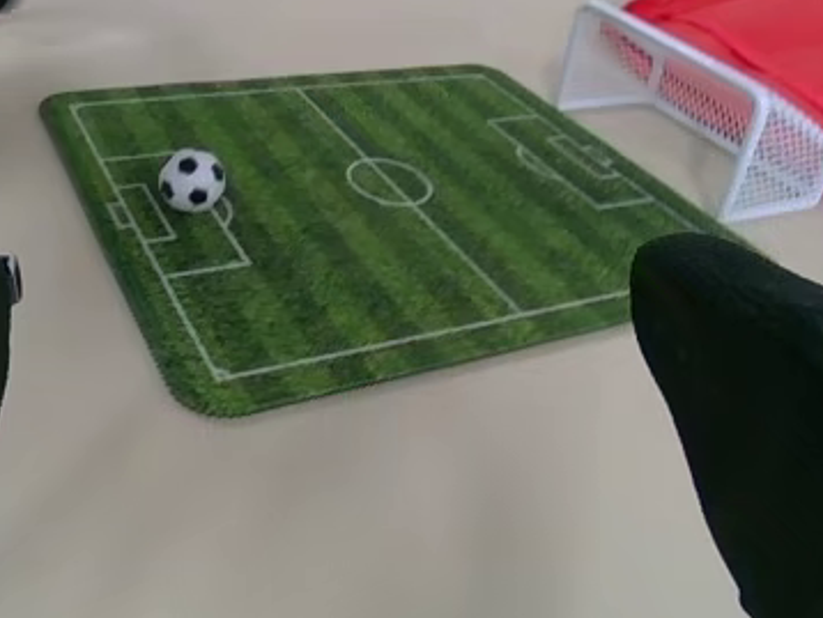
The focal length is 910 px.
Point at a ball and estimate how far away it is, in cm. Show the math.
Pixel: (191, 182)
Edges: (159, 181), (226, 181)
Size in pixels = 226 - 159 = 67 px
Real size: about 2.4 cm
Depth = focal length * real size / size in pixels = 910 * 2.4 / 67 = 32.6 cm
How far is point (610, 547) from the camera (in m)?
0.218
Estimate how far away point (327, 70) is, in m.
0.454
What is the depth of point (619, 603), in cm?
20.5
